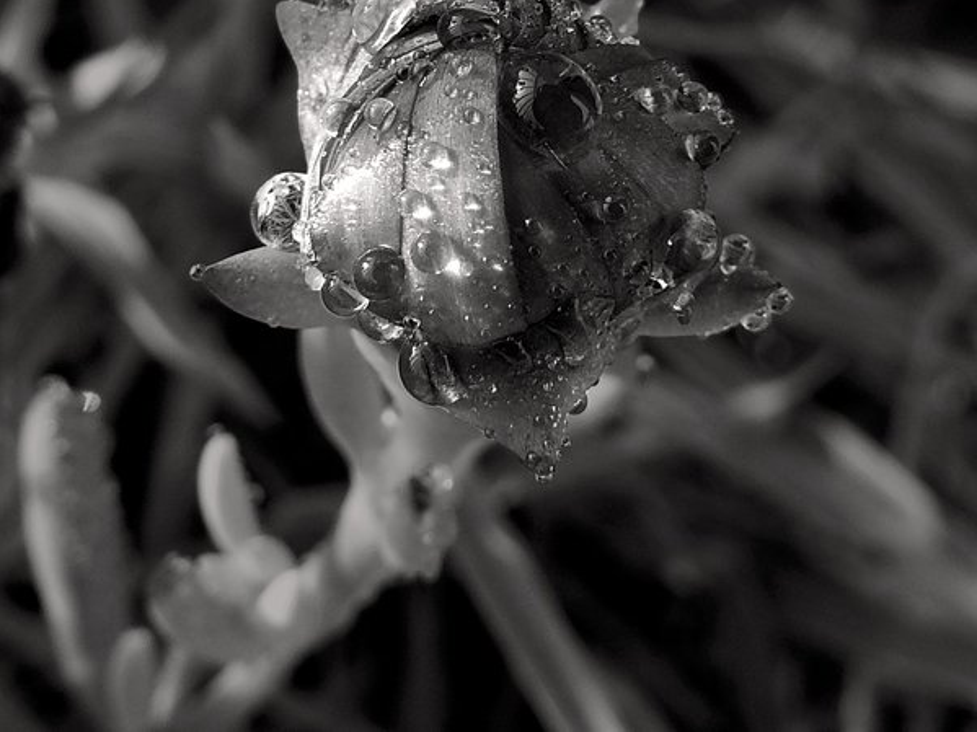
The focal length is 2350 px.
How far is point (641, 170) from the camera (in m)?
0.064
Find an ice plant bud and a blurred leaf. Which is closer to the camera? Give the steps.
Ice plant bud: pixel (499, 189), depth ≈ 6.2 cm
Blurred leaf: pixel (74, 532), depth ≈ 9.2 cm
Depths: 6.2 < 9.2
Closer: ice plant bud
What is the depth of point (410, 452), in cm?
7.9
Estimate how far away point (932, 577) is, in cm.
11.5
